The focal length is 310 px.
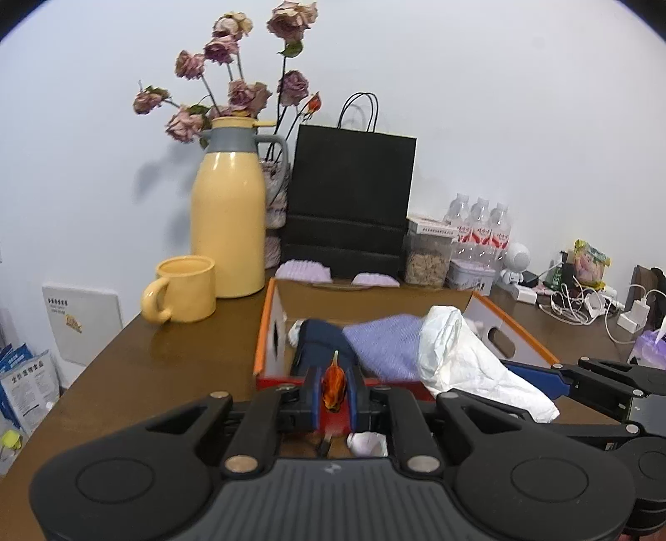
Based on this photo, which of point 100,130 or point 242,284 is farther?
point 100,130

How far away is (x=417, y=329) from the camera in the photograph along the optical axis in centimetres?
35.6

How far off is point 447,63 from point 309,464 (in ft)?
2.891

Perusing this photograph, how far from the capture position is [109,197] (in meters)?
0.697

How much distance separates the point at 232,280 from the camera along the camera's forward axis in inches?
20.11

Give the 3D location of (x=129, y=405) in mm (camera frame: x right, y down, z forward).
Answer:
(-214, 110, 259)

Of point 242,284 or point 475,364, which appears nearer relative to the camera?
point 475,364

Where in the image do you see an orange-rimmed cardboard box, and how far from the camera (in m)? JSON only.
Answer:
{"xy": [266, 333], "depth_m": 0.299}

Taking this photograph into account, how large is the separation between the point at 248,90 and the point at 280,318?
1.337 feet

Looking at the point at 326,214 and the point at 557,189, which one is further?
the point at 557,189

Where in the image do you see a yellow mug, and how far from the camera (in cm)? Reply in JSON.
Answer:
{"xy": [182, 289], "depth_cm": 40.8}

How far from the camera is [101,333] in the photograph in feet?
2.808

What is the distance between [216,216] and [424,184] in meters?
0.513

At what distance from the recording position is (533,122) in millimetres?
631

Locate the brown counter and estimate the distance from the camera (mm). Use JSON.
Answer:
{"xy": [166, 366], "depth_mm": 329}

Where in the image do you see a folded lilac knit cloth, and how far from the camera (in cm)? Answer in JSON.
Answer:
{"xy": [384, 345], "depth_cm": 34.8}

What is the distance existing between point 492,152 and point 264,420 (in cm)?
85.4

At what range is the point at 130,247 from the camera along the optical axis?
75.7cm

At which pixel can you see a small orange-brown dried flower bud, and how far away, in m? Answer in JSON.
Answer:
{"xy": [334, 385], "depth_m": 0.140}

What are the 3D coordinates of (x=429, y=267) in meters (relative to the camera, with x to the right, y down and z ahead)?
(0.215, -0.075, 0.674)

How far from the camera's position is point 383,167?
59.7 cm

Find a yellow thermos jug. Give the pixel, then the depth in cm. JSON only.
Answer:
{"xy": [229, 207], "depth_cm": 46.6}

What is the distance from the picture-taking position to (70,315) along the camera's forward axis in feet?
2.716
